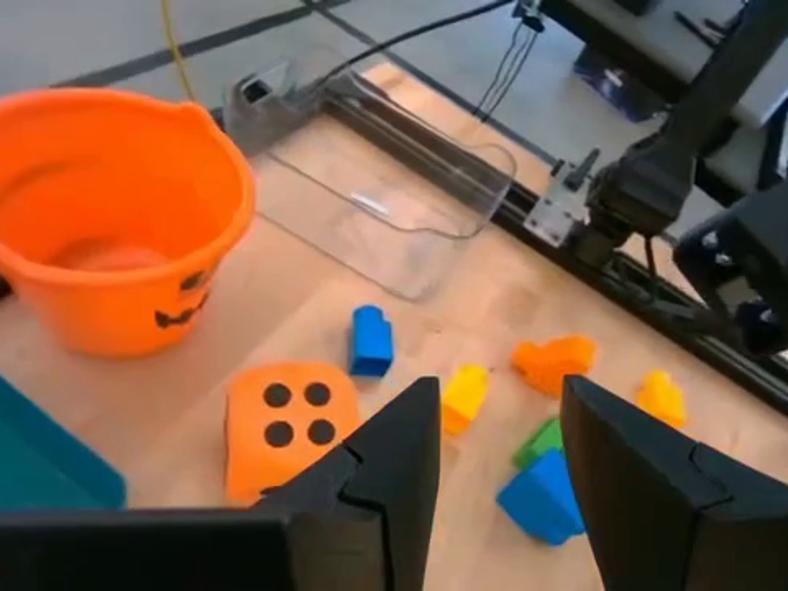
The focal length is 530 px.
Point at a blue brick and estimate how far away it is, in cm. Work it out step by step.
Pixel: (536, 499)
Endpoints: (524, 470), (574, 534)
Apparent size = sqrt((574 - 524)^2 + (534 - 470)^2) = 81 px
Actual size ≈ 5.8 cm
Depth = focal length * actual size / apparent size = 530 * 5.8 / 81 = 38.0 cm
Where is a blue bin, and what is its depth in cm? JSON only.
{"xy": [4, 462], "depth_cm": 32.2}
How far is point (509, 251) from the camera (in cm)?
62.1
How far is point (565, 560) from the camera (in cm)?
41.7
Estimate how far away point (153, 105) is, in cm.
36.5
